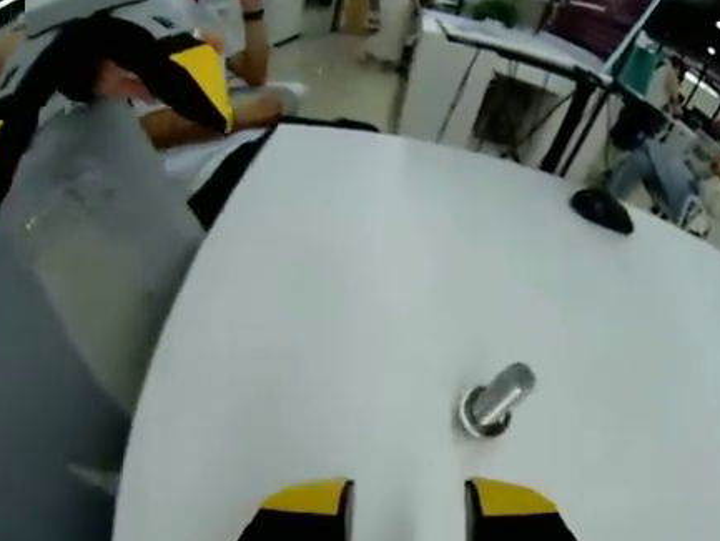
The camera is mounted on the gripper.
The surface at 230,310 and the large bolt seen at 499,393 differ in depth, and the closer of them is the large bolt seen at 499,393.
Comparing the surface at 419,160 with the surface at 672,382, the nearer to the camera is the surface at 672,382.
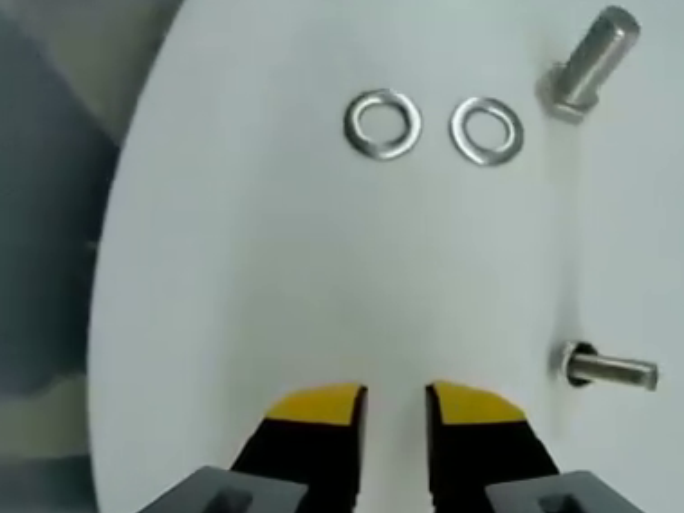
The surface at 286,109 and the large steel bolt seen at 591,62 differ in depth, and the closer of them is the large steel bolt seen at 591,62.
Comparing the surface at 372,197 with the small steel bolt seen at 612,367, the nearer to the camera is the small steel bolt seen at 612,367.
